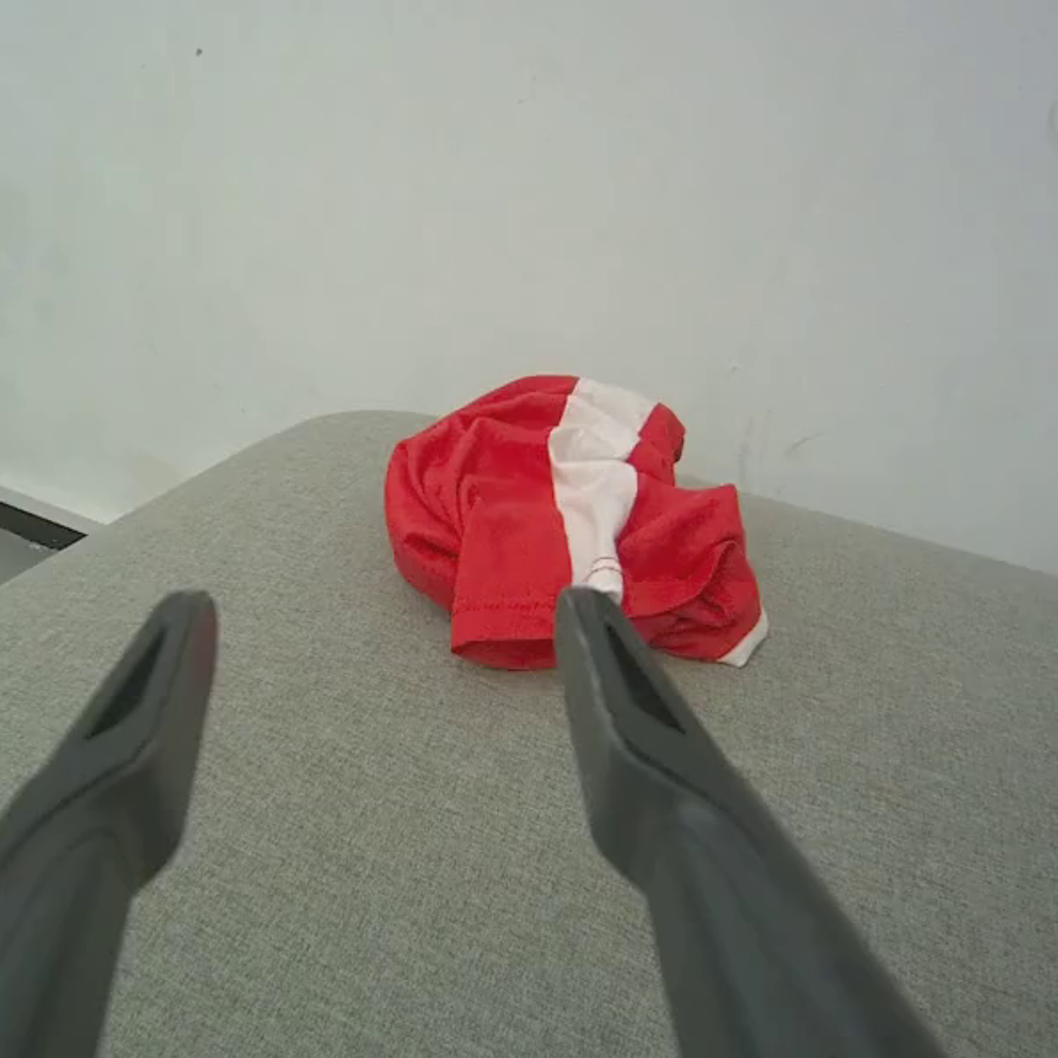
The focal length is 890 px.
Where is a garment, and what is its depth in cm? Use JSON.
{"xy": [536, 505], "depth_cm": 36.3}
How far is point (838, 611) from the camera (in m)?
0.391
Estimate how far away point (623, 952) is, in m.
0.240
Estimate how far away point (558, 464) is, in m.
0.389
